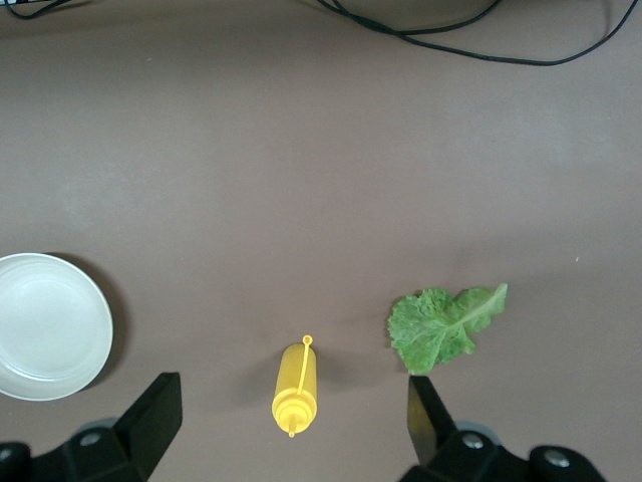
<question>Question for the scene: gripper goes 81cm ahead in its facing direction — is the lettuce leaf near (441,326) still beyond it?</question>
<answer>nope</answer>
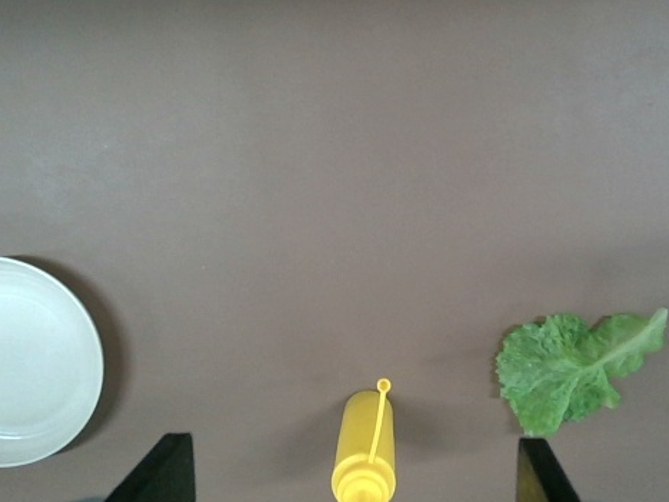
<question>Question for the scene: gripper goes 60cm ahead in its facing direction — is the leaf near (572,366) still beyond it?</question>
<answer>nope</answer>
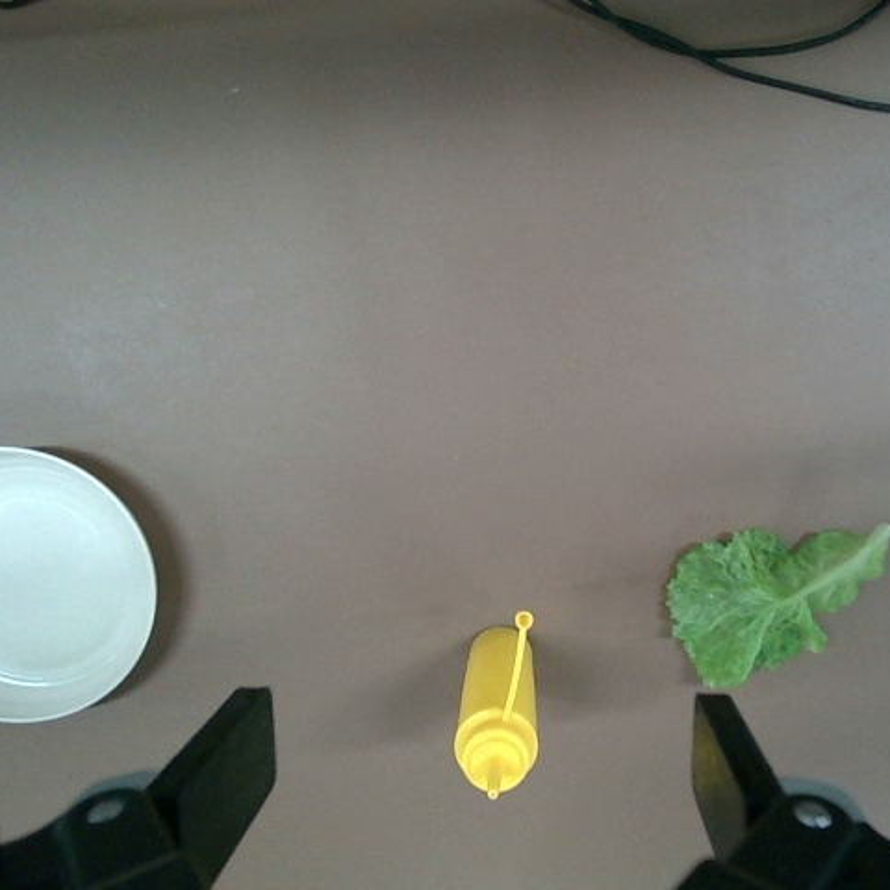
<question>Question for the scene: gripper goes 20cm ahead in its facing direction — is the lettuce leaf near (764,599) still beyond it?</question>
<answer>yep</answer>
